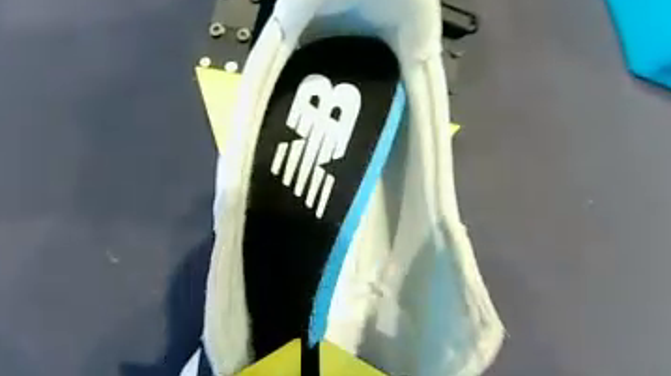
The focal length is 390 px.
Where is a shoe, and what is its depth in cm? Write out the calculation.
Location: (367, 174)
Edges: (217, 174), (455, 195)
Apparent span = sqrt((455 - 217)**2 + (195 - 174)**2) = 239 px
Actual span ~ 6.9 cm
Distance = focal length * actual span / apparent span = 390 * 6.9 / 239 = 11.3 cm
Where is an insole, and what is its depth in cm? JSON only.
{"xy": [333, 115], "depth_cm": 12.0}
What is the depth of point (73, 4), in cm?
19.7
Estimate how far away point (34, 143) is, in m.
0.182
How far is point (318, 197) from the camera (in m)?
0.117
